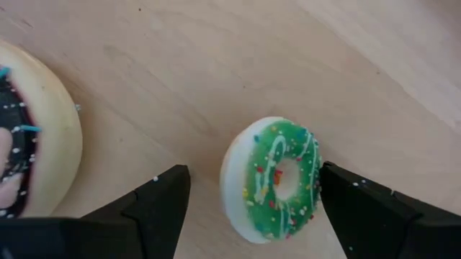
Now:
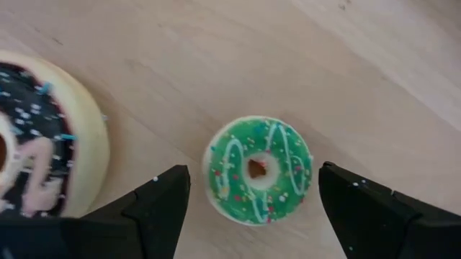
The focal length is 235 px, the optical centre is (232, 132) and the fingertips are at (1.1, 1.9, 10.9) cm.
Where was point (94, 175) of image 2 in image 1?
[63, 171]
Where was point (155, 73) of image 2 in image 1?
[136, 62]
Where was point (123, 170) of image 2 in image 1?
[97, 166]
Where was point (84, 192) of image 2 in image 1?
[52, 189]
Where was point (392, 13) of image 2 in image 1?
[392, 4]
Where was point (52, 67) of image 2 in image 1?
[14, 48]
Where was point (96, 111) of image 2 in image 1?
[66, 100]
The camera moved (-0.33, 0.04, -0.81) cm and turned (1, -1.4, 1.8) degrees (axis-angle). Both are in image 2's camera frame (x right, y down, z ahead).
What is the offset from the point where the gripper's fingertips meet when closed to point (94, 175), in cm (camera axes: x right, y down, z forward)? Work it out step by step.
Same point in image 1: (63, 171)
Lens distortion: small
With the camera's turn undone = (63, 171) rotated by (-1, 1.4, -1.8) degrees = (72, 180)
Shift in x = 72 − 94 = -22 px
Pixels from centre = 72 − 232 = -160 px
Depth = (focal length × move right − pixels from centre × move ahead) ÷ shift = (235 × (-0.33) − (-160) × (-0.81)) ÷ (-22) = (-77.55 − 129.6) ÷ (-22) = -207.15 ÷ (-22) = 9.4 cm
Right of the camera = (x − centre x) × depth ÷ focal length = (94 − 232) × 9.4 ÷ 235 = -5.5 cm
Down from the camera = (y − centre y) × depth ÷ focal length = (175 − 132) × 9.4 ÷ 235 = 1.7 cm
Offset = (right, down, depth) − fingertips = (-5.5, 1.7, 9.4) − (1.1, 1.9, 10.9) = (-6.6, -0.2, -1.5) cm
If I closed now, would that point be between the fingertips? no
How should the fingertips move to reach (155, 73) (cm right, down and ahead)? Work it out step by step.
Same point in image 1: (136, 62)
Lens distortion: small
With the camera's turn undone = (136, 62) rotated by (-1, 1.4, -1.8) degrees = (141, 70)
Shift in x = 141 − 155 = -14 px
Pixels from centre = 141 − 232 = -91 px
Depth = (focal length × move right − pixels from centre × move ahead) ÷ shift = (235 × (-0.33) − (-91) × (-0.81)) ÷ (-14) = (-77.55 − 73.71) ÷ (-14) = -151.26 ÷ (-14) = 10.8 cm
Right of the camera = (x − centre x) × depth ÷ focal length = (155 − 232) × 10.8 ÷ 235 = -3.5 cm
Down from the camera = (y − centre y) × depth ÷ focal length = (73 − 132) × 10.8 ÷ 235 = -2.7 cm
Offset = (right, down, depth) − fingertips = (-3.5, -2.7, 10.8) − (1.1, 1.9, 10.9) = (-4.6, -4.6, -0.1) cm
If I closed now, would that point be between the fingertips? no
